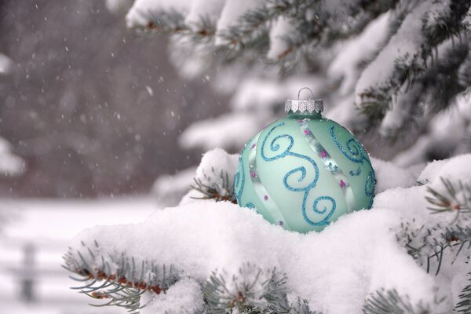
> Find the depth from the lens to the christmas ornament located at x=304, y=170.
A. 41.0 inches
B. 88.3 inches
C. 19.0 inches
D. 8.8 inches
C
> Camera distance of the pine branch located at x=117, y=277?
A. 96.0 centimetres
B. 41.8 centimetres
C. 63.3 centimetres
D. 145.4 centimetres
B
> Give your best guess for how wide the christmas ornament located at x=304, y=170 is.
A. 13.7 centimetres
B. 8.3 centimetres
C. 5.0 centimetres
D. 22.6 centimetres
B
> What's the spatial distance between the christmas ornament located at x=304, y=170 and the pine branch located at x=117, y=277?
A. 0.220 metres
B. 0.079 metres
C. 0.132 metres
C
